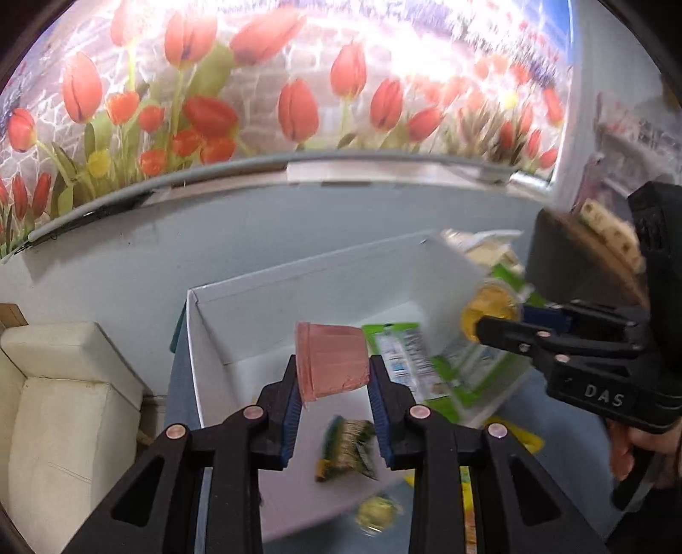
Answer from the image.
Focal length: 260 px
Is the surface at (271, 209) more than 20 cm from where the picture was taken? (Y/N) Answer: Y
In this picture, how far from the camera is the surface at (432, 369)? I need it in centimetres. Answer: 28.1 cm
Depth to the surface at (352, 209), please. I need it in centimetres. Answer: 45.6 cm
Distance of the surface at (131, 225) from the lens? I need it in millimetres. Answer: 365 mm
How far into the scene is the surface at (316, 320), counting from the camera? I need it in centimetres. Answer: 30.9 cm
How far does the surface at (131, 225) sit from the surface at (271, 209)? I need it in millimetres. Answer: 276 mm
